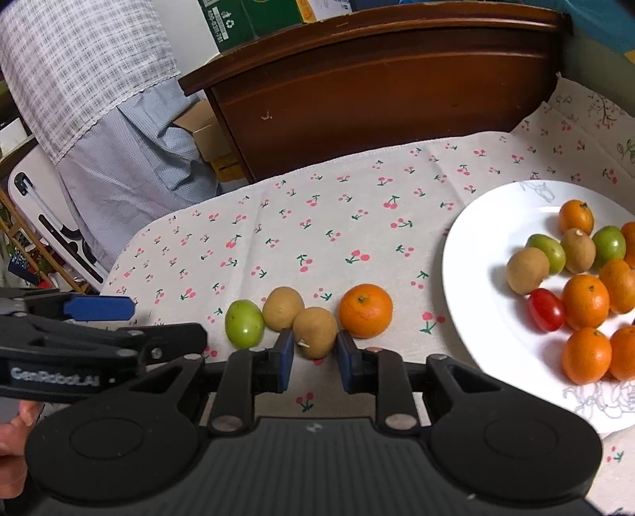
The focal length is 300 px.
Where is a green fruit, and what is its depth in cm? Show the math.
Position in the image: (243, 318)
Edge pixels: (224, 324), (264, 324)
Span in the image = 264 - 224 = 40 px
True span ≈ 2.6 cm
Distance = focal length * true span / span in the image = 300 * 2.6 / 40 = 19.5 cm
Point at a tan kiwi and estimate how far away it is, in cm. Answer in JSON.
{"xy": [528, 267], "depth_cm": 13.6}
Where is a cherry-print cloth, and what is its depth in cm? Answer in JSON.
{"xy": [373, 215], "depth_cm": 24.6}
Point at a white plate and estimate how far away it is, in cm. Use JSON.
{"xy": [490, 318], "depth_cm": 14.2}
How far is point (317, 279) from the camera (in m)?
0.217
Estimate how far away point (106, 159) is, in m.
0.456
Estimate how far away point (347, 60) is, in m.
0.270
